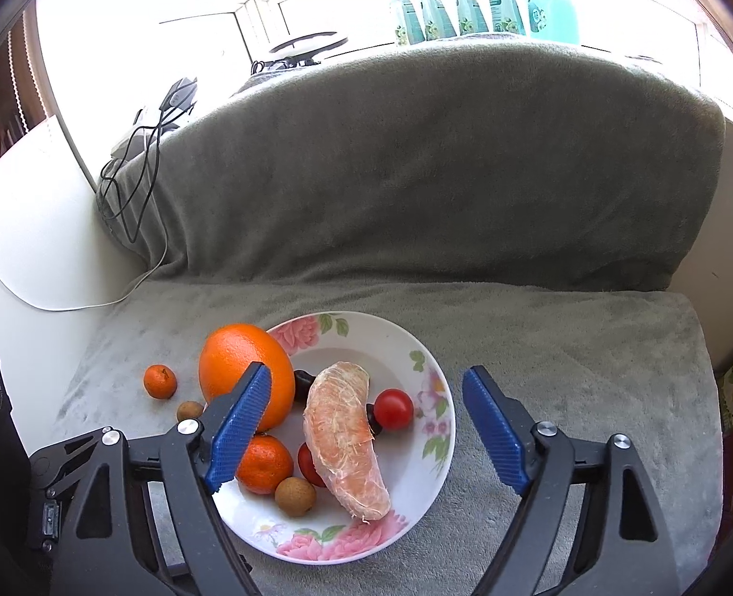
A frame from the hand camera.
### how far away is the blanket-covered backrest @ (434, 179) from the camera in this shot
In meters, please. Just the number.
0.206

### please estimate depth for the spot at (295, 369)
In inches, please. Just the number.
8.7

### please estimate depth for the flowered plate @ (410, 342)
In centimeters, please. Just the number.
19.0

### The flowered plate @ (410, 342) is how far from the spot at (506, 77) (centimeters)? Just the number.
18.8

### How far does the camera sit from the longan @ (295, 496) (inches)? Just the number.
5.4

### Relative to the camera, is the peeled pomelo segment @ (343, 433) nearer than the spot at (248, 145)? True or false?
true

